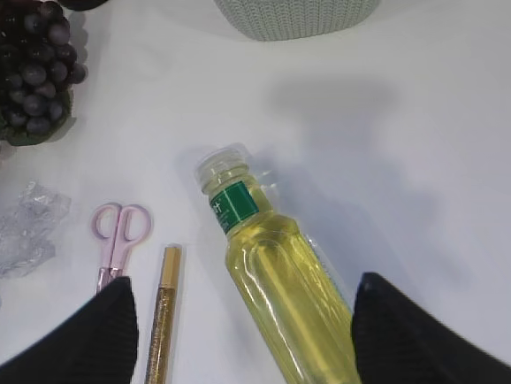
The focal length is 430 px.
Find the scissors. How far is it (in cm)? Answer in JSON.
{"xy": [116, 245], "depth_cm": 36.5}
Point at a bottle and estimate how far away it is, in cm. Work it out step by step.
Position in the image: (299, 310)
Opposite edges: (248, 309), (323, 270)
Span in the image = √((323 - 248)² + (309 - 270)²) = 85 px
Actual span ≈ 5.6 cm
Distance = focal length × actual span / span in the image = 430 × 5.6 / 85 = 28.3 cm
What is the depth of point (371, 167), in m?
0.35
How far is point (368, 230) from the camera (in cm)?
33.6
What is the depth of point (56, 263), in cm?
37.6
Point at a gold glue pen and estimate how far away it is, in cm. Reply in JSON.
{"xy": [159, 349], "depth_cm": 33.4}
